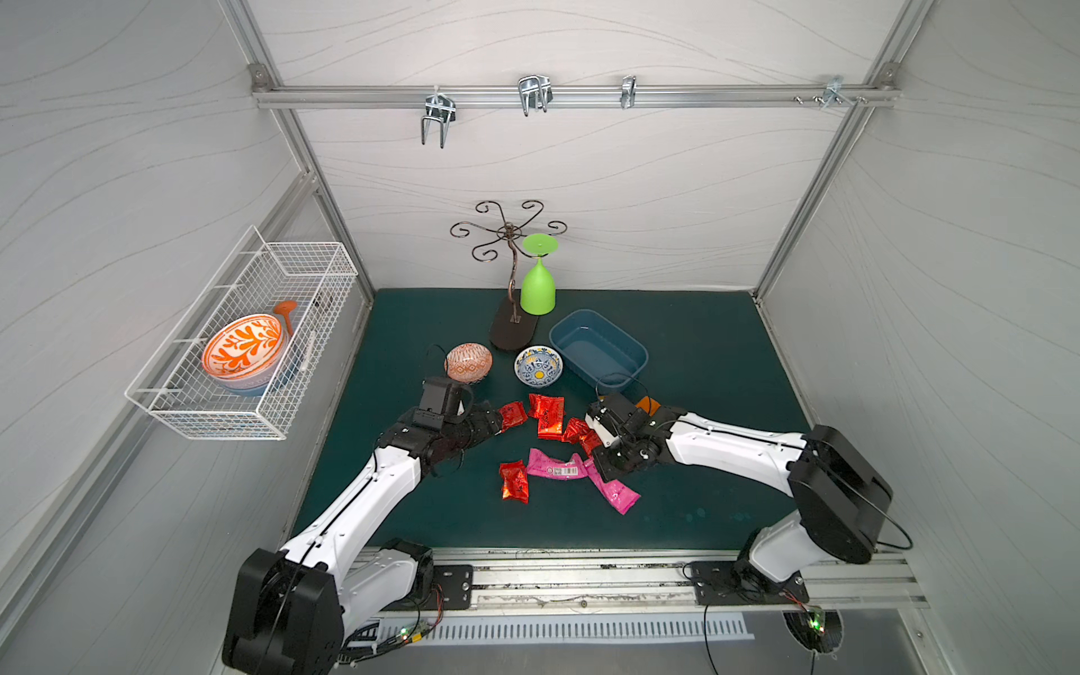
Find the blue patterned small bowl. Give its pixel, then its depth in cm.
(535, 365), 106.6 cm
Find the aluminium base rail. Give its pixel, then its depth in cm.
(519, 582), 76.5 cm
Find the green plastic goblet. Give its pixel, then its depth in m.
(537, 293), 0.926 m
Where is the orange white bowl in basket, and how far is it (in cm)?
(240, 355), 65.0 cm
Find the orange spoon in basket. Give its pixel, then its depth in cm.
(286, 307), 76.3 cm
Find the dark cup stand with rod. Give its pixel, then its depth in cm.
(512, 329), 113.8 cm
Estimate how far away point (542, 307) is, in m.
0.95
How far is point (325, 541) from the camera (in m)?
0.44
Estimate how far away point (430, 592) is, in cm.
73.5
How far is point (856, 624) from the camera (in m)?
0.72
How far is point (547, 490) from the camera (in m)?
0.86
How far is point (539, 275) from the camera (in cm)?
90.7
